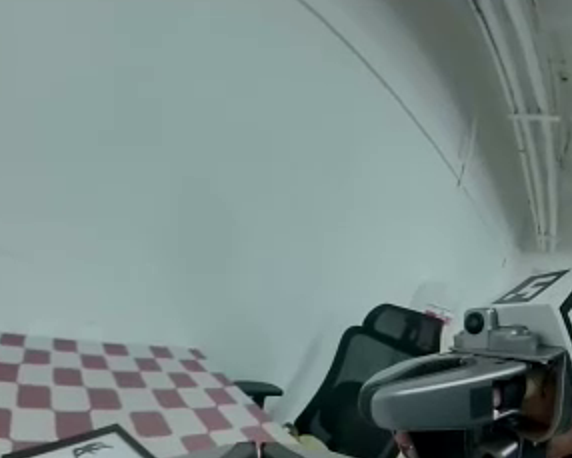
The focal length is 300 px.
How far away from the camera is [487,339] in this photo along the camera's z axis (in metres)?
0.203

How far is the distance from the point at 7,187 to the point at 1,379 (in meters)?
0.458

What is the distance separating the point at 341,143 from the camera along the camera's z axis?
1.307m

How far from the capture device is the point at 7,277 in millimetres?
573

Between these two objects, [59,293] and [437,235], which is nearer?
[59,293]

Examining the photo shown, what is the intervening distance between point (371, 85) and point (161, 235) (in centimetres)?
117.7

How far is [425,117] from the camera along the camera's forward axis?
1.746 metres

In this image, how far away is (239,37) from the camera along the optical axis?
956 millimetres

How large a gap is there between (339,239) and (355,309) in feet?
1.330

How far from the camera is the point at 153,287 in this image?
83.8 cm

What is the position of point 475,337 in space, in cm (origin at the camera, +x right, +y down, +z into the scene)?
(15.4, 8.0, 21.4)

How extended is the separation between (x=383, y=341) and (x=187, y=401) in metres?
0.889

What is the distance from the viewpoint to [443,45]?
1.856m

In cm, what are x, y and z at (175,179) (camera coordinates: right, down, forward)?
(-32.3, -15.5, 86.6)

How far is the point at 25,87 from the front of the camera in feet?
1.916

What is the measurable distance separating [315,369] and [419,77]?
67.61 inches

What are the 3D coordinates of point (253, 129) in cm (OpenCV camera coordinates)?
(-10.7, -34.1, 102.4)

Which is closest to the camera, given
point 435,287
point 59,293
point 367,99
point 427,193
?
point 59,293

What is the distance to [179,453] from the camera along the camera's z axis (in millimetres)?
394

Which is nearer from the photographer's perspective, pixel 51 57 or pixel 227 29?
pixel 51 57

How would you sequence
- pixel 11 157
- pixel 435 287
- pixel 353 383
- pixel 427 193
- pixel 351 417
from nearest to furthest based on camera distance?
pixel 11 157 → pixel 351 417 → pixel 353 383 → pixel 427 193 → pixel 435 287

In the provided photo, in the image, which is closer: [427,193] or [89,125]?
[89,125]

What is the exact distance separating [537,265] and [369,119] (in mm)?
4167
